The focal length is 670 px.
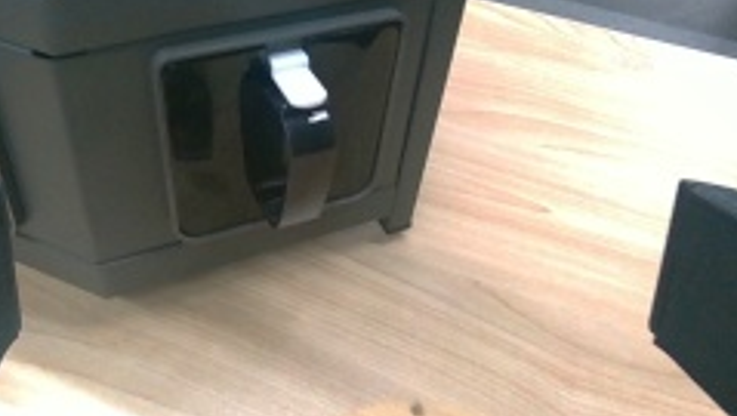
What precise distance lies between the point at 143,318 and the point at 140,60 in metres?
0.12

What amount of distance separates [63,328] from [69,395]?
0.096 ft

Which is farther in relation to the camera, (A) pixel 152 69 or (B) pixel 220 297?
(B) pixel 220 297

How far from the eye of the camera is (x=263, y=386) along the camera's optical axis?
24.8 centimetres

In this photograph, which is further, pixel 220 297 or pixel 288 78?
pixel 220 297

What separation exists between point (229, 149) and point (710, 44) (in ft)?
5.50

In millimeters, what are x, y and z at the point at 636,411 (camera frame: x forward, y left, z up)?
(266, -96, -73)

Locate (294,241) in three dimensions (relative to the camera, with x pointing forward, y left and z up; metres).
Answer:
(0.268, 0.030, -0.013)

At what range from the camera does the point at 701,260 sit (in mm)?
90

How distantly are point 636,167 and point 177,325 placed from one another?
0.787 feet

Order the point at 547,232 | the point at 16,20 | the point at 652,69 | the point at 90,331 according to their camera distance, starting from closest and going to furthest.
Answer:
the point at 16,20 → the point at 90,331 → the point at 547,232 → the point at 652,69

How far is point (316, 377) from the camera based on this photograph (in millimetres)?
253

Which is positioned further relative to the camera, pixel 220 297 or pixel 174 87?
pixel 220 297

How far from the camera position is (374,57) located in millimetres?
214

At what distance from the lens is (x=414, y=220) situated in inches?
12.36

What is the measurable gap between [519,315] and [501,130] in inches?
4.55

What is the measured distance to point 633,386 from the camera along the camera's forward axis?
0.27 m

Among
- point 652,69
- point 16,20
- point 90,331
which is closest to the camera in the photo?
point 16,20

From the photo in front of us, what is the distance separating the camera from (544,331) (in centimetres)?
28.4

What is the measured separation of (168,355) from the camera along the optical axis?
0.25m

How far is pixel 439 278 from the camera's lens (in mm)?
293

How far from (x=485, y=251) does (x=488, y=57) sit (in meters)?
0.15

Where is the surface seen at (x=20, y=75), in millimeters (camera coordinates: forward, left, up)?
(175, 98, 37)
